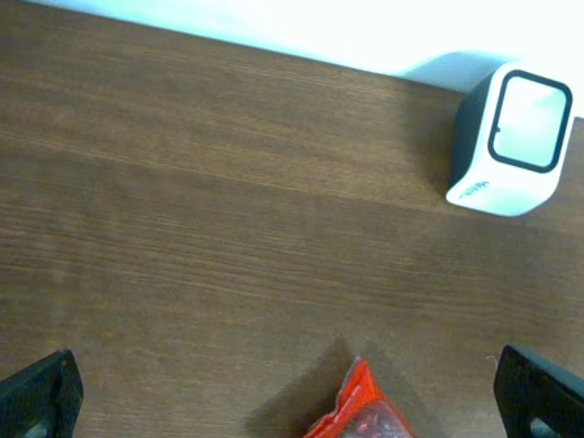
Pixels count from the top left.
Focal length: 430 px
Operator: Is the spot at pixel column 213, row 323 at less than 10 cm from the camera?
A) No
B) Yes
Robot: A)
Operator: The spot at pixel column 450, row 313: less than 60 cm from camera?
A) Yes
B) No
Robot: A)
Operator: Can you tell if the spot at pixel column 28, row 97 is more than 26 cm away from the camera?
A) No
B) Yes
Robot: B)
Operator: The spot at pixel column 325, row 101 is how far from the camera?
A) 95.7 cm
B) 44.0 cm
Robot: B)
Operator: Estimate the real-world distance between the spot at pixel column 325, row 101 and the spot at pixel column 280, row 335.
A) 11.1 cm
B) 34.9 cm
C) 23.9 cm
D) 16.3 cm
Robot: C)
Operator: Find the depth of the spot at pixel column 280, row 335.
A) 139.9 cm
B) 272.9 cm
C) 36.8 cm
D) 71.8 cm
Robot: C)
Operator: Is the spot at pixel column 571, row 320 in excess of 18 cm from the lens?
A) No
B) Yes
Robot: B)
